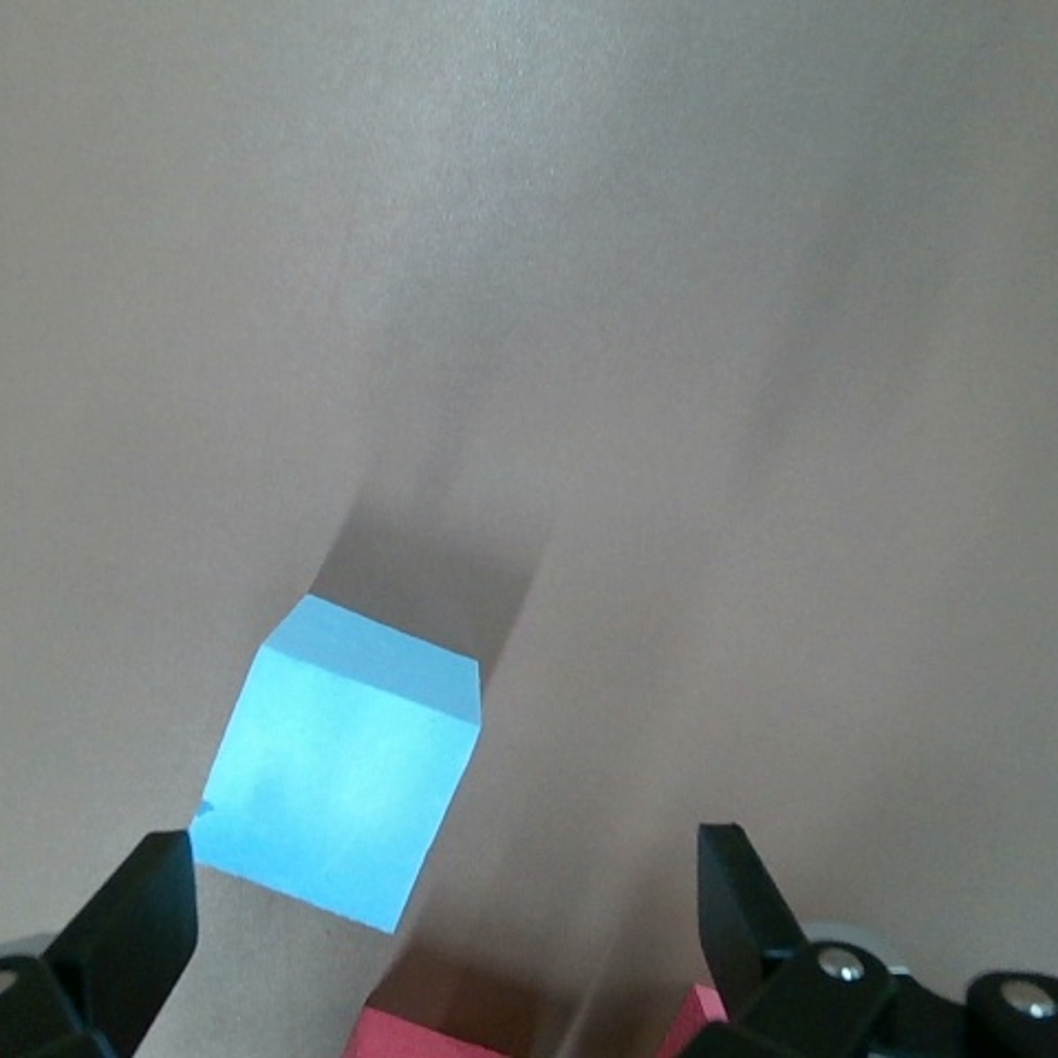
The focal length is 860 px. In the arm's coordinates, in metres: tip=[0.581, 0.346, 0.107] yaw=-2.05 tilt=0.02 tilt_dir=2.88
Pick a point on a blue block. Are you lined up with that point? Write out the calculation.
Blue block: pixel (353, 728)
Where the gripper would land: (457, 738)
Error right in the picture ≈ -0.026 m
Error up in the picture ≈ 0.004 m
Picture right, in the arm's axes = (cos(yaw), sin(yaw)) = (cos(-2.05), sin(-2.05)) = (-0.461, -0.887)
Picture up, in the arm's axes = (-sin(yaw), cos(yaw)) = (0.887, -0.461)
Move = error right × picture right + error up × picture up = -0.026 × (-0.461, -0.887) + 0.004 × (0.887, -0.461) = (0.016, 0.021) m
New position = tip + move = (0.581, 0.346) + (0.016, 0.021) = (0.597, 0.367) m
Distance to move = √(0.016² + 0.021²) = 0.026 m
Lined up (within 0.02 m)? 0.026 ≥ 0.02, so no
